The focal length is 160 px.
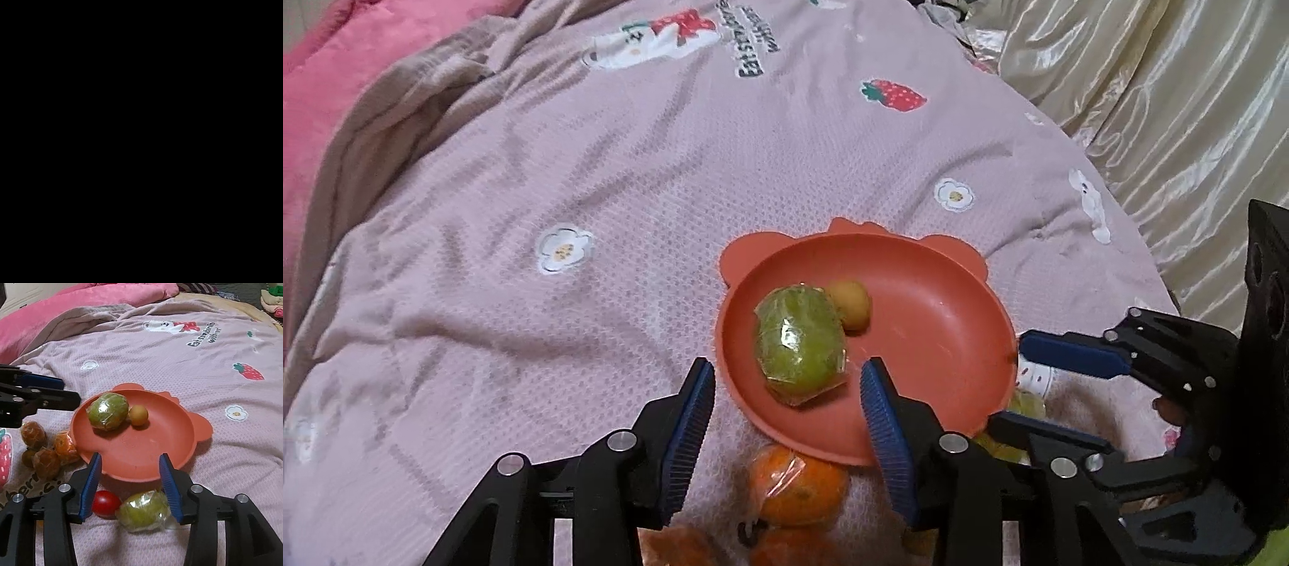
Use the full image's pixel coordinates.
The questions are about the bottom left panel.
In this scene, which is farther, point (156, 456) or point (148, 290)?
point (148, 290)

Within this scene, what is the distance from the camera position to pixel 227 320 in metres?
0.48

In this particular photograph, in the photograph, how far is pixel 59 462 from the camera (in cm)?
17.4

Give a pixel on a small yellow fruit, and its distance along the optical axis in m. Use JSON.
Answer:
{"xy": [139, 415], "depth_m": 0.200}

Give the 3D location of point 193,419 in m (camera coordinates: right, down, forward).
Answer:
(0.062, -0.005, 0.185)

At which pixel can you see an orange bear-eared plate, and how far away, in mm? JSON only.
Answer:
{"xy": [158, 449], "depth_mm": 185}

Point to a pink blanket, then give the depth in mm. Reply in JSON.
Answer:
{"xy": [89, 297], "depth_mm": 431}

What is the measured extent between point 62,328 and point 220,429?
1.524ft

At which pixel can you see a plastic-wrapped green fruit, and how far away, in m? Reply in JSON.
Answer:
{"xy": [108, 411], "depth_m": 0.188}

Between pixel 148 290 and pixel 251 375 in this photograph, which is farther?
pixel 148 290

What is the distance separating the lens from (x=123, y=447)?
0.626ft

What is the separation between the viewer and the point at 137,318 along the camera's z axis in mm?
444

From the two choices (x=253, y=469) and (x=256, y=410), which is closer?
(x=253, y=469)

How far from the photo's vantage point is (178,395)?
0.774ft

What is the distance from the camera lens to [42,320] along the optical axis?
0.35 m

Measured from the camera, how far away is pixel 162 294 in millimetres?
698

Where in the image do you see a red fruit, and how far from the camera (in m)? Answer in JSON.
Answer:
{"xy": [105, 504], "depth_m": 0.144}

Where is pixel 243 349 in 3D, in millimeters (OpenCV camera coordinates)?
(272, -193, 328)

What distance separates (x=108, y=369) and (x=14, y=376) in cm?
17.9

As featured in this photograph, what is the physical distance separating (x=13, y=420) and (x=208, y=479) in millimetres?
183

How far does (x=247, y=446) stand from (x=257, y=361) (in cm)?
26.5

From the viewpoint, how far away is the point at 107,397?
0.648ft
